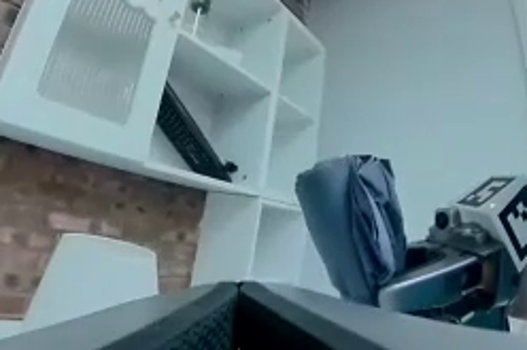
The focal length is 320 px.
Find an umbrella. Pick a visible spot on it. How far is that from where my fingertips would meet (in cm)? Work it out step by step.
Where the fingertips would meet: at (256, 279), depth ≈ 11.0 cm
Umbrella: at (355, 223), depth ≈ 23.2 cm
Forward = object depth − fingertip depth = 23.2 − 11.0 = 12.2 cm
Right of the fingertips ≈ 8.5 cm
Down from the fingertips ≈ 1.7 cm
Total distance = √(forward² + right² + down²) = √(12.2² + 8.5² + 1.7²) = 15.0 cm
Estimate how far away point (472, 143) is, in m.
1.070
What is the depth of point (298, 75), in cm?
129.0
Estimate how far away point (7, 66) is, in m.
0.442
